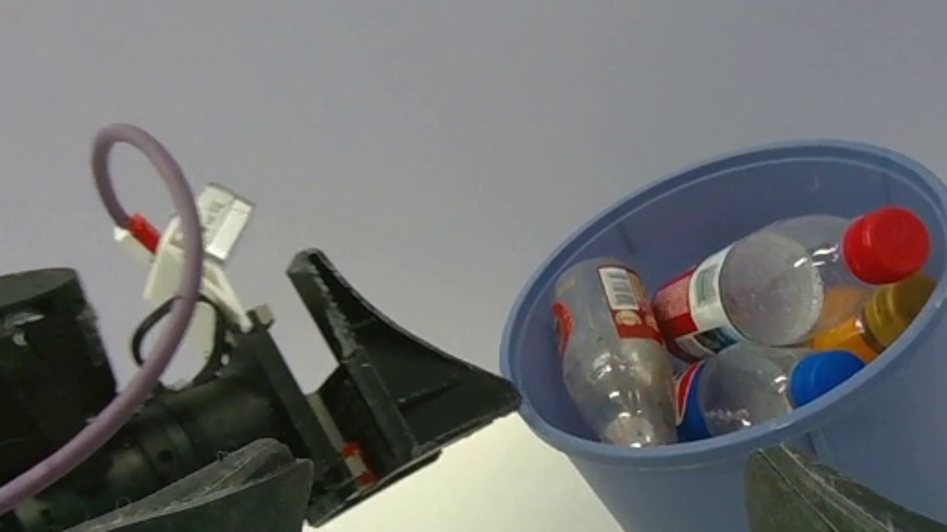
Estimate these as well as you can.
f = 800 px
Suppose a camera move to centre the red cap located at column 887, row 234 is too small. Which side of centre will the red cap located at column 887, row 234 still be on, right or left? right
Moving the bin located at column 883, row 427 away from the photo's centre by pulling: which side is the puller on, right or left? right
